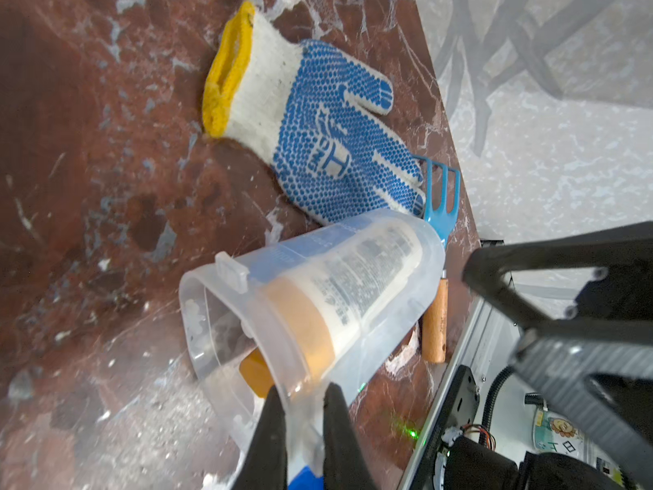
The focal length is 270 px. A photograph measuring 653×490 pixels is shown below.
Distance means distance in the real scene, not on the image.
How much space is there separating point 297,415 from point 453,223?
27.1 centimetres

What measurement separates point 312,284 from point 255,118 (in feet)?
0.321

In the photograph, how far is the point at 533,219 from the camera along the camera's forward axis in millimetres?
435

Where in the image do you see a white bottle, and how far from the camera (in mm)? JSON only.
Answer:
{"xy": [367, 275], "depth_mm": 136}

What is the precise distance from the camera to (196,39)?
14.0 centimetres

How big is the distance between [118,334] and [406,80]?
0.306 meters

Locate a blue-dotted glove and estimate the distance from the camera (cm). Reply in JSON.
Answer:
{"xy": [311, 127], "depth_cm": 17.9}

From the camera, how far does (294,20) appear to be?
7.33 inches

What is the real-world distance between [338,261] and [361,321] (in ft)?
0.091

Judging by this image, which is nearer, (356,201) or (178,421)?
(178,421)

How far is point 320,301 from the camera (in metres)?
0.115

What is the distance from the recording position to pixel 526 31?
0.321 metres

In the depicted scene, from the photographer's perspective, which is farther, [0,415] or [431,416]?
[431,416]

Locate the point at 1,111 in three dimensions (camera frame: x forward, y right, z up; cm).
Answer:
(9.2, -12.0, 4.6)

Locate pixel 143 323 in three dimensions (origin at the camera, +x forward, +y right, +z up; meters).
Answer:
(0.123, -0.087, -0.035)

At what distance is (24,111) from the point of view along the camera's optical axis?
0.315 feet

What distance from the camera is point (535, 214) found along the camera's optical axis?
0.427 m

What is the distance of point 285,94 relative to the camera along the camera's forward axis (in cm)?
16.9
